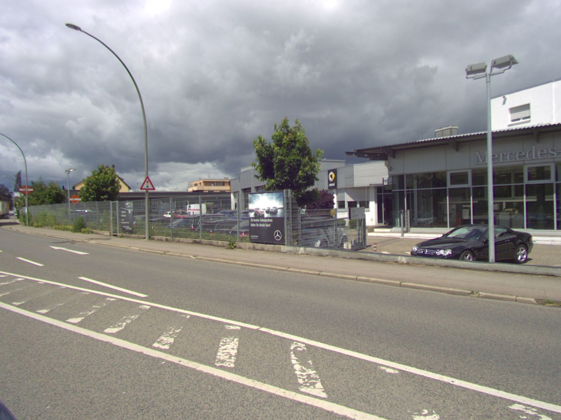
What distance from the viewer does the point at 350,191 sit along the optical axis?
29.9 metres

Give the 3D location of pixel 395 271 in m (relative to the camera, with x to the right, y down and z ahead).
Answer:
(2.75, 1.43, 8.89)

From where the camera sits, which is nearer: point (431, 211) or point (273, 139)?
point (273, 139)

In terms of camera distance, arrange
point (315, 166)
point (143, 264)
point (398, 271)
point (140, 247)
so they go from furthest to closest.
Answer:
point (140, 247) → point (315, 166) → point (143, 264) → point (398, 271)

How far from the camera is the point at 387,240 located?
805 inches

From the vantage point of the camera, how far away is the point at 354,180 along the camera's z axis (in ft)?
94.7

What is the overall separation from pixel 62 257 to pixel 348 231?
36.6 ft

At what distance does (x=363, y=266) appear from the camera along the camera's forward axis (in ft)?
31.6

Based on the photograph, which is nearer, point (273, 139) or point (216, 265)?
point (216, 265)

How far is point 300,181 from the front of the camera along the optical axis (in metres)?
14.7

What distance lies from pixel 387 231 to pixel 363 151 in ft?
16.3

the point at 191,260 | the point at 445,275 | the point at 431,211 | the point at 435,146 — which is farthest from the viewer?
the point at 431,211

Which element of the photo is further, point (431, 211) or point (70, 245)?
point (431, 211)

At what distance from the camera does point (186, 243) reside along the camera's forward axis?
16739 mm

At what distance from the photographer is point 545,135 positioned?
17892 millimetres

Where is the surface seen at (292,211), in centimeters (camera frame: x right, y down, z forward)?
(51, 4, 1547)

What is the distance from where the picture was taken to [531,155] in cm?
1821

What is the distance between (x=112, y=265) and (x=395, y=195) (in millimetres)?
21840

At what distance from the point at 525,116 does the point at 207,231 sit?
28019 millimetres

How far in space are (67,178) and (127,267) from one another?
2611 cm

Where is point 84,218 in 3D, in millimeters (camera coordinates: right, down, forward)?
(-14068, 632, 26438)

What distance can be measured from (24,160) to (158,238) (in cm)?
3246

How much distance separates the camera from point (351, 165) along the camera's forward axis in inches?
1141
